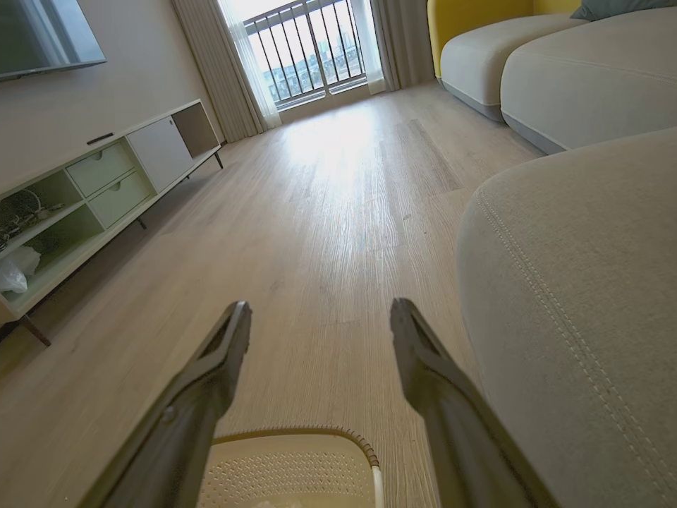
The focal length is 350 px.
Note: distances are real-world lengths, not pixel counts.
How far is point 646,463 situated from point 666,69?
77.4 centimetres

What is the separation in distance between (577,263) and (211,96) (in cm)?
350.8

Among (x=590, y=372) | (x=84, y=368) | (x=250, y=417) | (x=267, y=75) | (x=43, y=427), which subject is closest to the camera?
(x=590, y=372)

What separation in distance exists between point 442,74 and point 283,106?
1.665m

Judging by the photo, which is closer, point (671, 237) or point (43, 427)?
point (671, 237)

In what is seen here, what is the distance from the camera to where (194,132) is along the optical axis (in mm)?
2178

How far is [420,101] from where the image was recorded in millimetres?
2484

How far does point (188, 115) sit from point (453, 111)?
1.617m

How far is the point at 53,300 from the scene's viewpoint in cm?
143.8

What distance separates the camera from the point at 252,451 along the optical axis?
43.4 centimetres

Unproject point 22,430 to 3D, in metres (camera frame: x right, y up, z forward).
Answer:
(-0.801, -0.451, 0.808)

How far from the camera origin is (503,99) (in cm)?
139.5

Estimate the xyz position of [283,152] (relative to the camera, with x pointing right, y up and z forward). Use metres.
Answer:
(-0.386, 0.715, 2.422)

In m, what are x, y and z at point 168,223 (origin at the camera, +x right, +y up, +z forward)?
(-0.932, 0.167, 1.851)

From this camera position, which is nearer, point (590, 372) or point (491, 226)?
point (590, 372)

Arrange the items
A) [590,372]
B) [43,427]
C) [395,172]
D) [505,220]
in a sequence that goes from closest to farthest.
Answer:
1. [590,372]
2. [505,220]
3. [43,427]
4. [395,172]

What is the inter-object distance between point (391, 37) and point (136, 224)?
8.400 feet

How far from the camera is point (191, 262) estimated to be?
1351 millimetres

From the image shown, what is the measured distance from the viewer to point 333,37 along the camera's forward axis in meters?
3.203

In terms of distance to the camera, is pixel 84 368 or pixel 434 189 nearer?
pixel 84 368

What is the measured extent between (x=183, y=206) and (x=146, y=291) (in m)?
0.917

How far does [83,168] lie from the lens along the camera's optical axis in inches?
53.08

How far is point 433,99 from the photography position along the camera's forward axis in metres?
2.438
